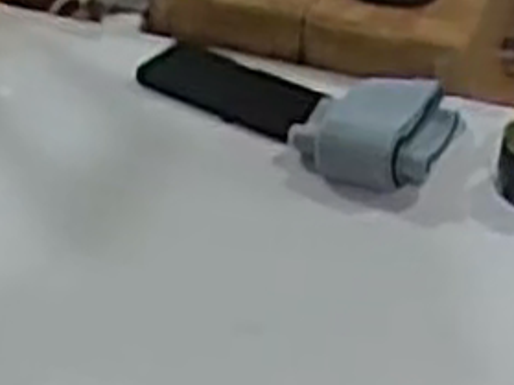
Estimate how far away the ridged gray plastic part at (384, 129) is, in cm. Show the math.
Endpoints: (289, 133), (457, 133)
Physical size ~ 13.9 cm
Size in pixels = 457 - 289 = 168 px
Focal length ~ 1350 px
Depth = focal length * physical size / size in pixels = 1350 * 13.9 / 168 = 111.7 cm
